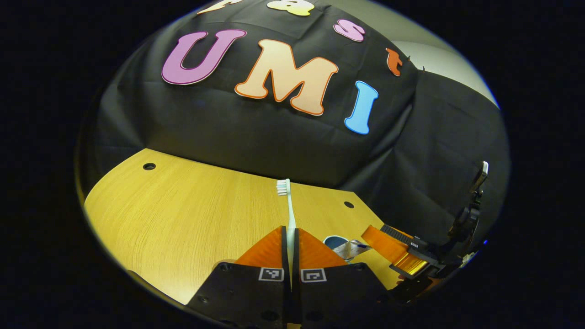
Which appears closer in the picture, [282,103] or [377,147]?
[282,103]

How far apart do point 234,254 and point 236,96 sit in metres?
0.513

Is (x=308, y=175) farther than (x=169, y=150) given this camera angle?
Yes

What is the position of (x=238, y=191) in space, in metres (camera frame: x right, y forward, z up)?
(-0.172, 0.442, -0.083)

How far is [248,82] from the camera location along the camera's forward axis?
0.402m

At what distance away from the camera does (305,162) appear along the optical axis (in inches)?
24.11

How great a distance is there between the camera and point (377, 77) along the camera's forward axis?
51.0 cm

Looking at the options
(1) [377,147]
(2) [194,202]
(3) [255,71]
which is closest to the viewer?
(2) [194,202]

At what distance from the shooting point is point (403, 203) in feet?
2.023

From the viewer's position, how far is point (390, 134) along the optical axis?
26.27 inches

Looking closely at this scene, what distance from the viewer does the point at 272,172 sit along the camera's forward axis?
599 mm

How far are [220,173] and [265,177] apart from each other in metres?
0.186

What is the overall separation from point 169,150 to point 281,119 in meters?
0.473

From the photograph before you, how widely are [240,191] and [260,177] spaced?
149 mm

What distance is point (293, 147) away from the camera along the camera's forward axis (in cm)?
56.8

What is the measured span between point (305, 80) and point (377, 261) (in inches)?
29.14

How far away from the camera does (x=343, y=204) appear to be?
600mm

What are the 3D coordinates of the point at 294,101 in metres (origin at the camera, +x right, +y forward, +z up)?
(0.006, 0.484, 0.277)

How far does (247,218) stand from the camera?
0.347 meters

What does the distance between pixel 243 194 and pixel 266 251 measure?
1.219 feet

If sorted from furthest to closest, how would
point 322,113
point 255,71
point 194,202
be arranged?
point 322,113
point 255,71
point 194,202

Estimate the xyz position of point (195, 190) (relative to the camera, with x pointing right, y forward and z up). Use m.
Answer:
(-0.283, 0.358, -0.073)

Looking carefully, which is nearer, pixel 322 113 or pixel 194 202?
pixel 194 202
